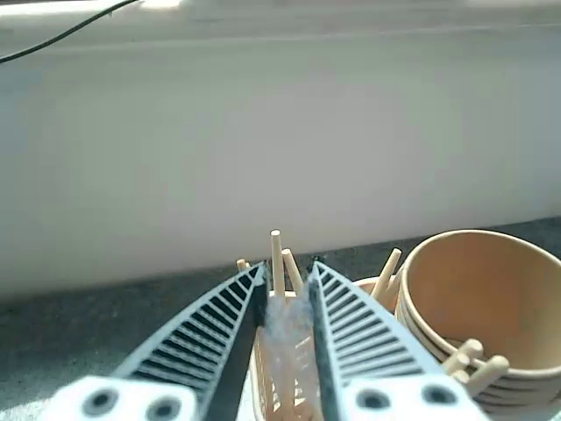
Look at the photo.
Q1. which is deeper the spot at pixel x=431, y=288 or the spot at pixel x=367, y=144
A1. Probably the spot at pixel x=367, y=144.

Q2. What's the range from the camera to the spot at pixel x=91, y=346? Answer in cm. Round it.
A2. About 35 centimetres.

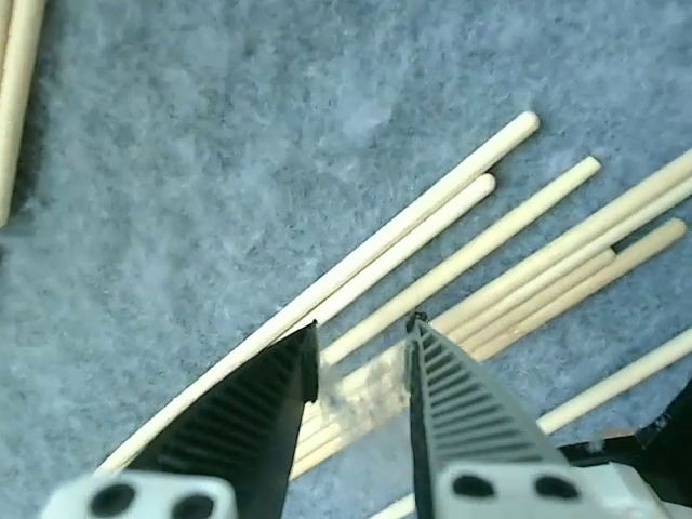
Q3. which is deeper the spot at pixel x=280, y=264 or the spot at pixel x=185, y=395
A3. Probably the spot at pixel x=185, y=395.

Q4. What's the range from the camera to the spot at pixel x=275, y=416? Answer in cm. Round it.
A4. About 10 centimetres.

